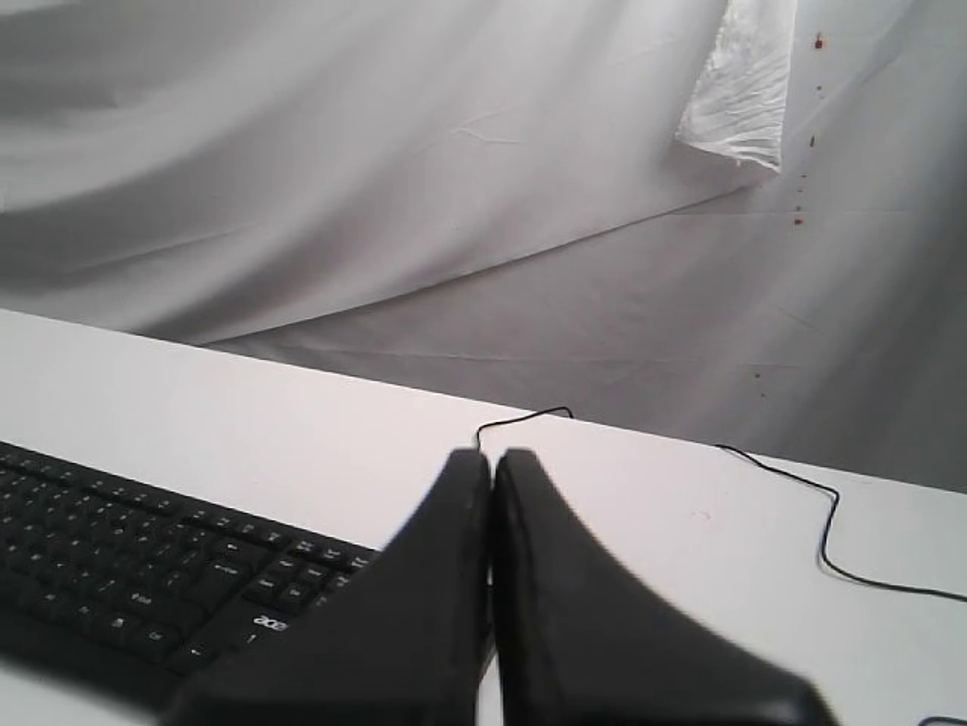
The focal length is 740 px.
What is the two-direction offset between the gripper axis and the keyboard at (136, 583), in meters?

Shift 0.193m left and 0.206m down.

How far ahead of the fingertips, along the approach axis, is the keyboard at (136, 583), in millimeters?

About 249mm along the axis.

